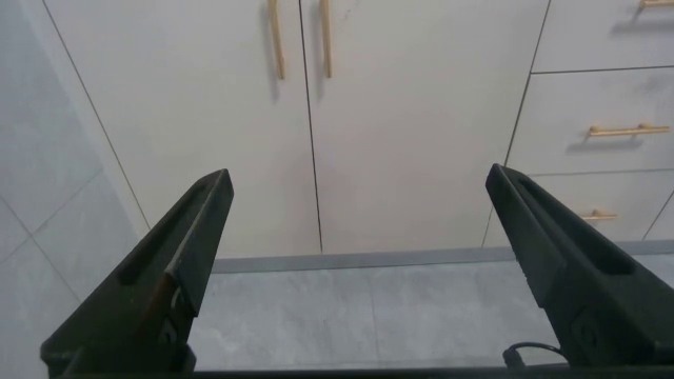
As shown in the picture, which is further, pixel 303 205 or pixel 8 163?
pixel 303 205

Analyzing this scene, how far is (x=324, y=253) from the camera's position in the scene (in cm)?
87.2

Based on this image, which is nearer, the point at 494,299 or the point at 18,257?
the point at 18,257

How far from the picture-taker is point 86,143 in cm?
66.1

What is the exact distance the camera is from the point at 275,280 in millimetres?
950

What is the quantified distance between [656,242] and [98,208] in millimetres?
1397

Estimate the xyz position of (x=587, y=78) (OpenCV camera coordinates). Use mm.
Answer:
(468, -215, 628)

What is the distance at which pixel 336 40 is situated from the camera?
22.49 inches

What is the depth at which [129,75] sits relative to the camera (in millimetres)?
598

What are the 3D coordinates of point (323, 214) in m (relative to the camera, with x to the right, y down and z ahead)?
(-0.029, 0.049, 0.798)

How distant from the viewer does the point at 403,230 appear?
835 millimetres

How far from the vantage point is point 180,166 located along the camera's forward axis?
709mm

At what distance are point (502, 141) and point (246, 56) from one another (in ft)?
1.72

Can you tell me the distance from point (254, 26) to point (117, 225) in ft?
1.72

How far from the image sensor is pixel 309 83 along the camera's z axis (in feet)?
2.02

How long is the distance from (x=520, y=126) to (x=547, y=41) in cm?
16.1

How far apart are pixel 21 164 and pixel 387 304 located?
78.3 cm

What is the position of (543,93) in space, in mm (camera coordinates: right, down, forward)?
(392, -190, 639)

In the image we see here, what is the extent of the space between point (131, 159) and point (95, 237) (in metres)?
0.17

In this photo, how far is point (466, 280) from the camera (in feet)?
2.99

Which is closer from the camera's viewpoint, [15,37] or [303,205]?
[15,37]
